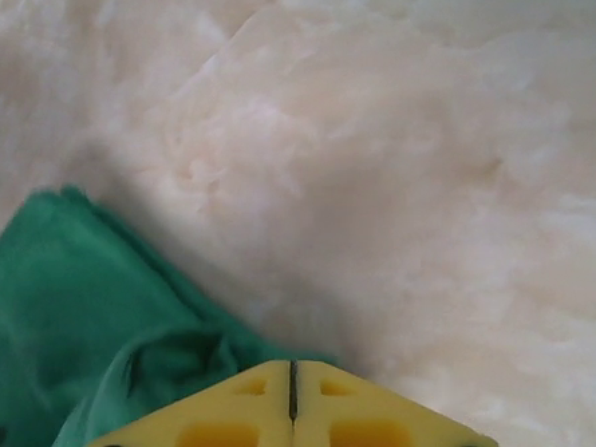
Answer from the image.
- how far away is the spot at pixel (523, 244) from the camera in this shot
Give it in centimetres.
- The spot at pixel (523, 244) sits about 18.7 cm away.
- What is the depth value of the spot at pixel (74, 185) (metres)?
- The depth is 0.330 m.
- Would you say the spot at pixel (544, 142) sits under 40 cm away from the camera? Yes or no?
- Yes
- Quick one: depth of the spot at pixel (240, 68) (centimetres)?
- Around 25.5 cm.
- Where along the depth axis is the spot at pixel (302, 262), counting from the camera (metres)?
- Around 0.238 m.
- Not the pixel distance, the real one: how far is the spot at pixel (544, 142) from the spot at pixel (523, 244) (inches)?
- Straight line: 1.4 in.
